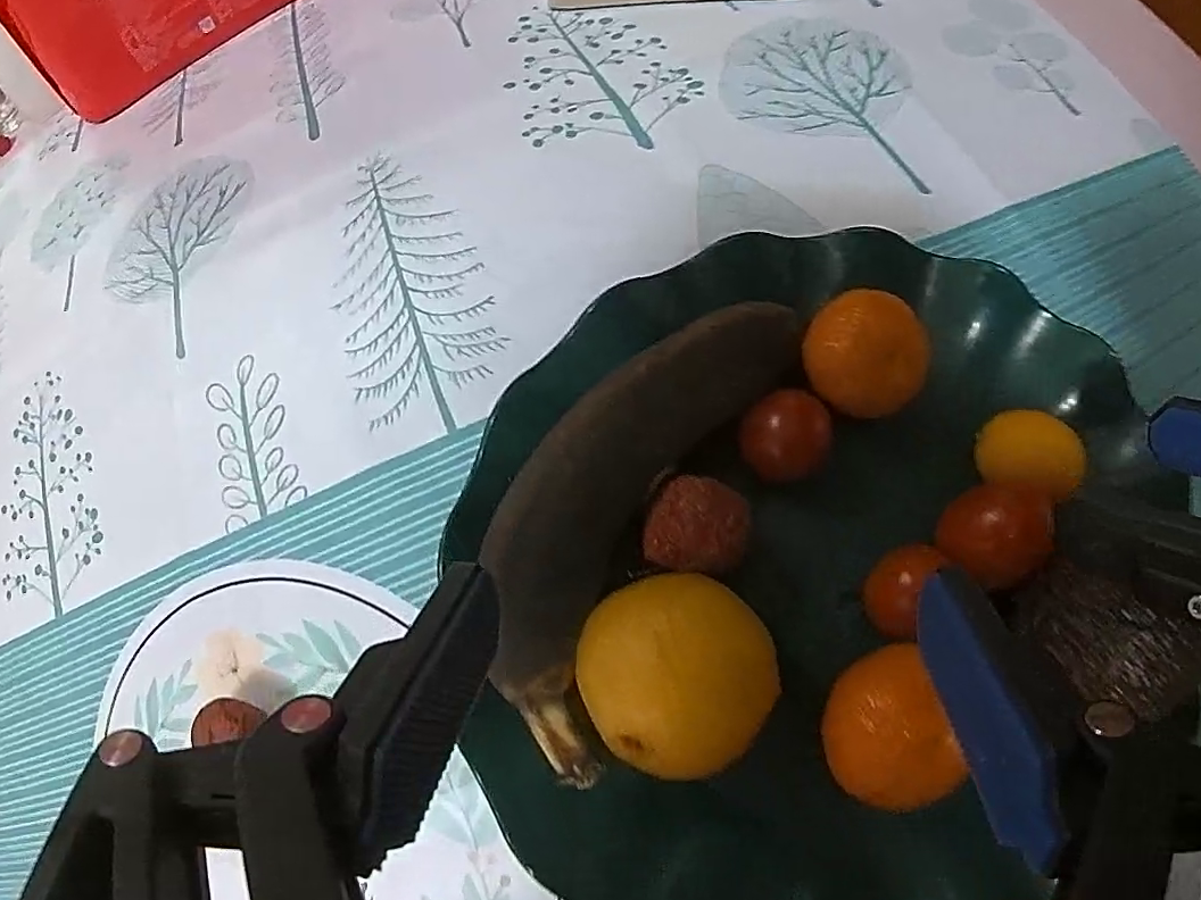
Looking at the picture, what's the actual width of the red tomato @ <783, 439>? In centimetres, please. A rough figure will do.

~3 centimetres

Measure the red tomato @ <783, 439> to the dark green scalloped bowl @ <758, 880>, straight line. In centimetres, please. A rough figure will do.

~13 centimetres

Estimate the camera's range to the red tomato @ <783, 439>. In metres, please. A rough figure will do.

~0.20 metres

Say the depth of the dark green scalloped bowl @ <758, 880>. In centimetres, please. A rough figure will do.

~16 centimetres

